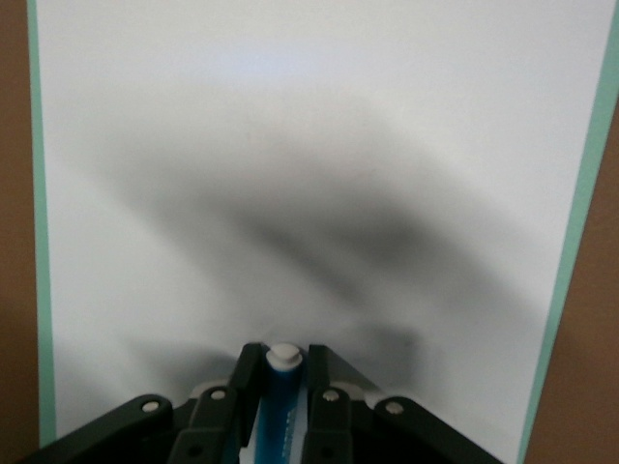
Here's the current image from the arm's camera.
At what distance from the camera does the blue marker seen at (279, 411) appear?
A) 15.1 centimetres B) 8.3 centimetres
A
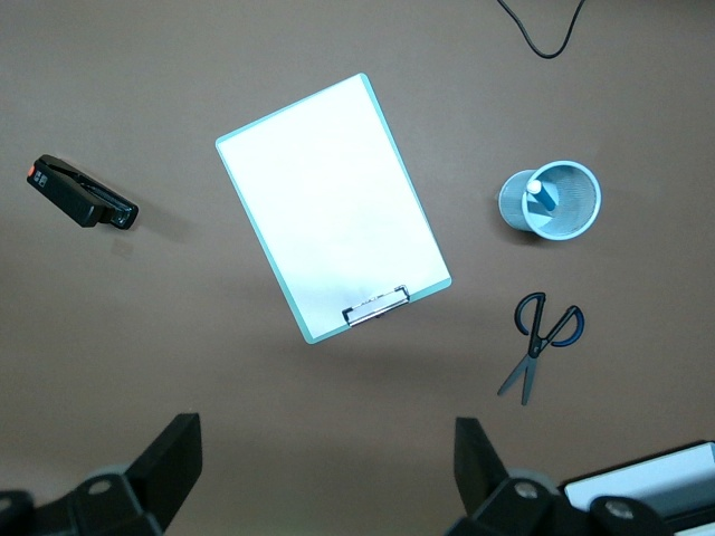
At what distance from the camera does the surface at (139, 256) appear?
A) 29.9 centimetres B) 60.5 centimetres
B
